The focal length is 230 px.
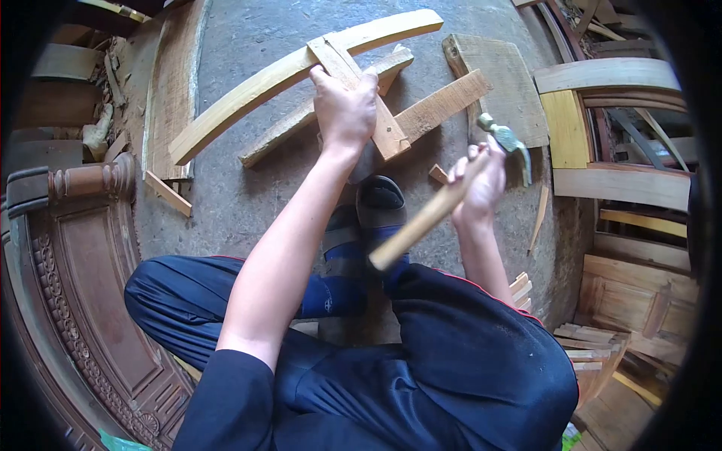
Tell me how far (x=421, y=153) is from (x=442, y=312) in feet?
1.333

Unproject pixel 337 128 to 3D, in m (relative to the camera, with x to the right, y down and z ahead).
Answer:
(-0.021, -0.110, 0.245)

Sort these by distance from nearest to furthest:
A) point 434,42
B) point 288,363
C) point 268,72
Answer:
point 268,72
point 288,363
point 434,42

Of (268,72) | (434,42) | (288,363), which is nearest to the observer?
(268,72)

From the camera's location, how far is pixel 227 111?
0.263 m

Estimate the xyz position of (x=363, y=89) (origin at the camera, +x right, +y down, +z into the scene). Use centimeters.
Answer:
(0.9, -16.3, 24.1)

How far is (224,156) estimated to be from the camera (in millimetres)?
486

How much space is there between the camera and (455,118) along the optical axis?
515 millimetres

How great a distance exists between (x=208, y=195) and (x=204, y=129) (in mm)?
283

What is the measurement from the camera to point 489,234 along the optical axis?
0.270m

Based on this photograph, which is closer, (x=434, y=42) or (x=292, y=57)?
(x=292, y=57)

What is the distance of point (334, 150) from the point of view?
243 mm

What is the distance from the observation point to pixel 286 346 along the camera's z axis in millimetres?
380

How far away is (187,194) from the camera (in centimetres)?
48.6

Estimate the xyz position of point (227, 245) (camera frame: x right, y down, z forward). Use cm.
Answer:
(-32.7, 4.9, 52.3)

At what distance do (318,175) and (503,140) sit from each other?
0.863 ft

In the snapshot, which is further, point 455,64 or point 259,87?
point 455,64

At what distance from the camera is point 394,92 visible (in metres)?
0.494

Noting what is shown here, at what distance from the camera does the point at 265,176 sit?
1.662ft

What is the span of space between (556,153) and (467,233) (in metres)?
0.633

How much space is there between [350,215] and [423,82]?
1.315 feet

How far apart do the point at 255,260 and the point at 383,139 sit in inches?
8.03
